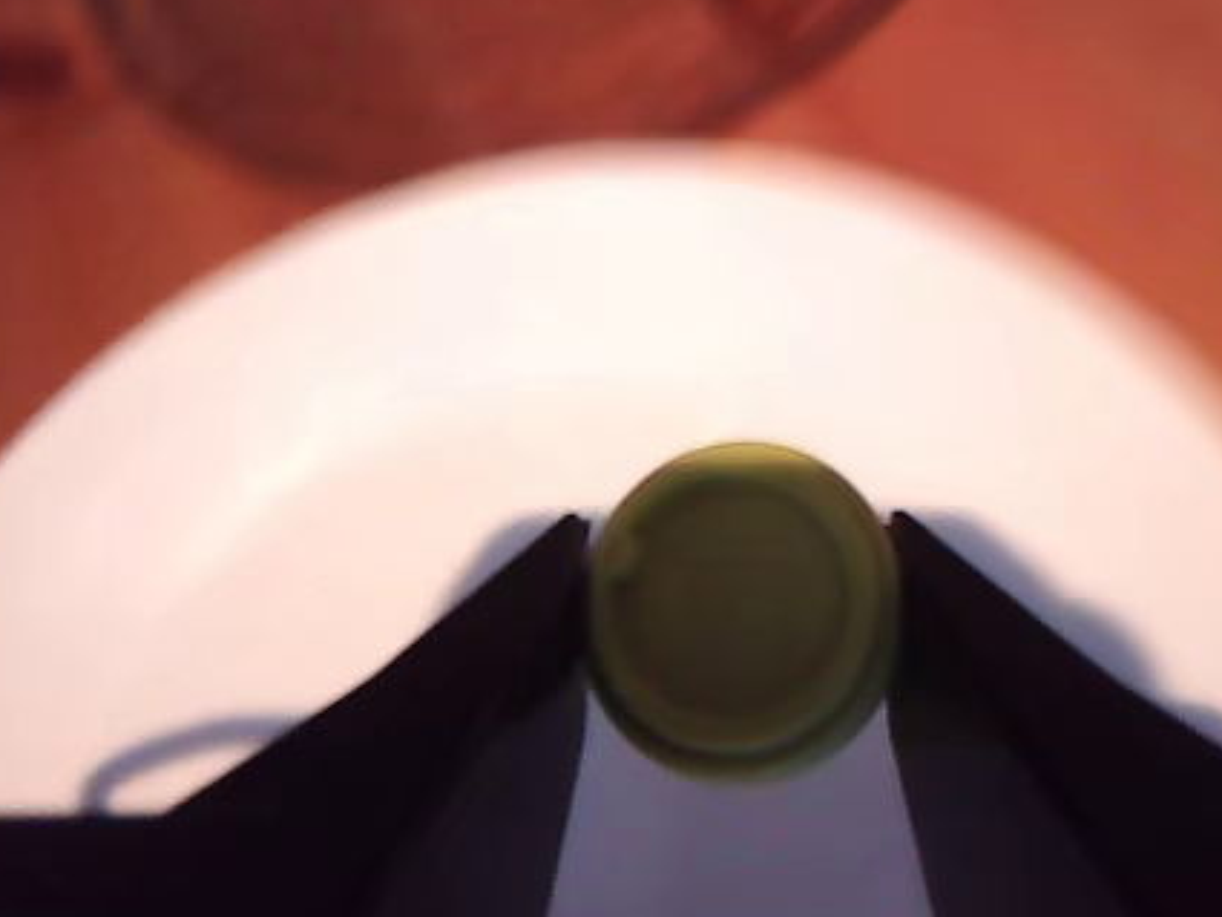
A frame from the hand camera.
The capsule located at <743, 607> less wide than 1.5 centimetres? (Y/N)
N
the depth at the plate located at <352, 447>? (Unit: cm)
19.2 centimetres
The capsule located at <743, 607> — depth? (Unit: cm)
11.7 centimetres
